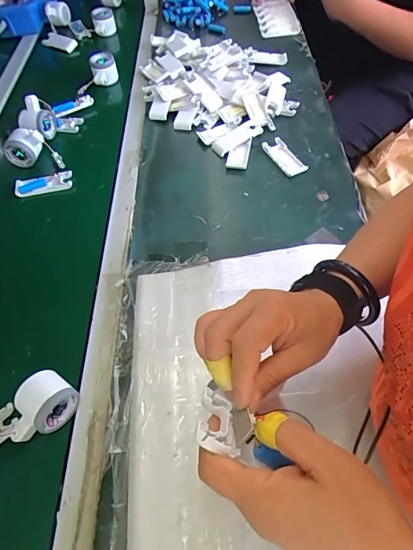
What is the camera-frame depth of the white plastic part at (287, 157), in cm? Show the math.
Opposite edges: (264, 142), (297, 175)
Real size across the line of sight ~ 9.2 cm
Size in the image = sqrt((297 - 264)**2 + (175 - 142)**2) = 47 px
Focal length ~ 370 px
Distance = focal length * real size / size in the image = 370 * 9.2 / 47 = 72.4 cm
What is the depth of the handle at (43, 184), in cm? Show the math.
Opposite edges: (14, 190), (72, 179)
Real size across the line of sight ~ 11.4 cm
Size in the image = sqrt((72 - 14)**2 + (190 - 179)**2) = 59 px
Distance = focal length * real size / size in the image = 370 * 11.4 / 59 = 71.5 cm
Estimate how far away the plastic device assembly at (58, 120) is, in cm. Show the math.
Opposite edges: (17, 118), (83, 118)
Real size across the line of sight ~ 14.1 cm
Size in the image = 83 - 17 = 66 px
Distance = focal length * real size / size in the image = 370 * 14.1 / 66 = 79.0 cm
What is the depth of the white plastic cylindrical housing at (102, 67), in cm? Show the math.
Opposite edges: (100, 52), (107, 86)
Real size across the line of sight ~ 8.4 cm
Size in the image = sqrt((107 - 100)**2 + (86 - 52)**2) = 35 px
Distance = focal length * real size / size in the image = 370 * 8.4 / 35 = 88.8 cm
